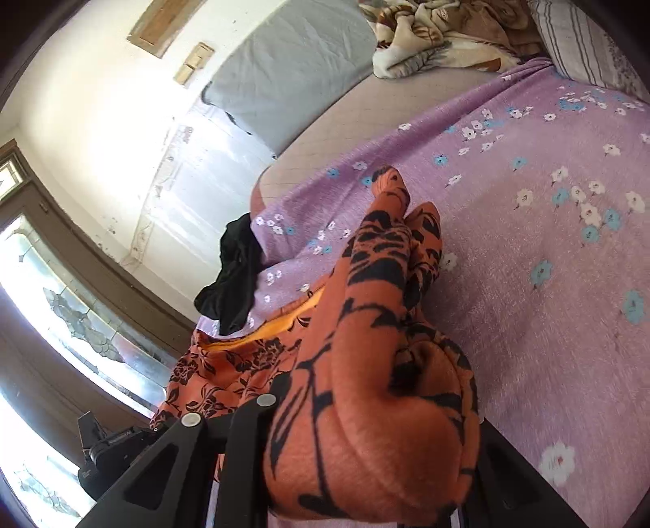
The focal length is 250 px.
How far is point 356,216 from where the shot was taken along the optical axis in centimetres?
41.4

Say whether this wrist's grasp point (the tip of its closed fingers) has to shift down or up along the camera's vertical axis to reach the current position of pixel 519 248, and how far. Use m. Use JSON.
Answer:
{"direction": "up", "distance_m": 0.065}

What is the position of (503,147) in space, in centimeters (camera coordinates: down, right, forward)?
(-18.1, 23.3, 23.0)

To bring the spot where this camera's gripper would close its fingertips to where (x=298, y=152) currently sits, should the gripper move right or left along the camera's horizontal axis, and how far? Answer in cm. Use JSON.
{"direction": "left", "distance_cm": 6.7}

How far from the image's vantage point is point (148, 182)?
0.758 m

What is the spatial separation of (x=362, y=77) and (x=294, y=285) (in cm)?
49.8

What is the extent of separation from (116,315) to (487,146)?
1425 mm

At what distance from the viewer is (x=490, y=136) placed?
0.259 metres

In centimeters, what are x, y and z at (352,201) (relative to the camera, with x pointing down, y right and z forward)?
(-15.6, 4.6, 44.5)

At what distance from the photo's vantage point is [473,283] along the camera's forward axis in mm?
174

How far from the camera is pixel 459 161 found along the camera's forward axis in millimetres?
290

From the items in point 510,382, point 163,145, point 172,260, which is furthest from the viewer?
point 172,260

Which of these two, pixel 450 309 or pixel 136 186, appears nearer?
pixel 450 309

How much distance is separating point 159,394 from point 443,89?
1410 mm

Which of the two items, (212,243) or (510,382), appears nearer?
(510,382)

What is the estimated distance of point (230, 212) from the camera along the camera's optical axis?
84.4cm

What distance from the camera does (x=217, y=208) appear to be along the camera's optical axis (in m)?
0.834

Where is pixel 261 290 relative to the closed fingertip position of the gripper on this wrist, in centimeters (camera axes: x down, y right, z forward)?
(-2.3, -15.4, 41.9)

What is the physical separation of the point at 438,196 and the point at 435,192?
0.043ft

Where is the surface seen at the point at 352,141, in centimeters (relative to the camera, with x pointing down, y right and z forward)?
(-26.5, 4.5, 40.4)

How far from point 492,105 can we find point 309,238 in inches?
17.93

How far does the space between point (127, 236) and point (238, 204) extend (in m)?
0.697

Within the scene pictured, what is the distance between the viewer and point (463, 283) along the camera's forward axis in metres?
0.182

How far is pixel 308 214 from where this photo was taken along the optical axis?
0.493 meters

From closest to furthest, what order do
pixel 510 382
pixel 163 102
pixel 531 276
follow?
pixel 510 382, pixel 531 276, pixel 163 102

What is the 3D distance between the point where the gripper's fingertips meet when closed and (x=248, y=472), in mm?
87

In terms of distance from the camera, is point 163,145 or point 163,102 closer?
point 163,102
